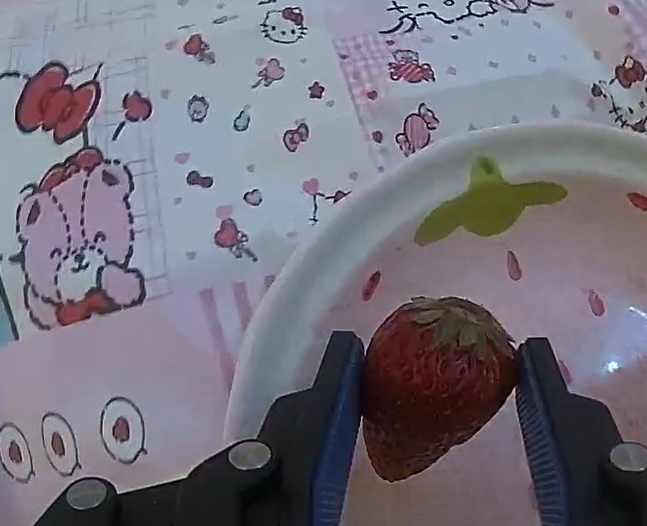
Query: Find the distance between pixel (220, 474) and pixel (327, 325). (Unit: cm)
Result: Approximately 8.0 cm.
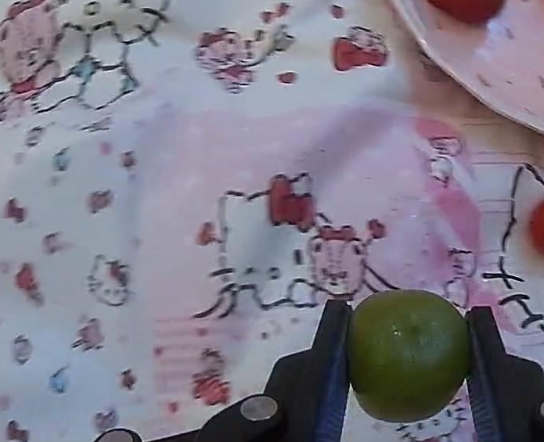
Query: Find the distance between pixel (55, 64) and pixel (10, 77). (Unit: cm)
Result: Approximately 2.7 cm.
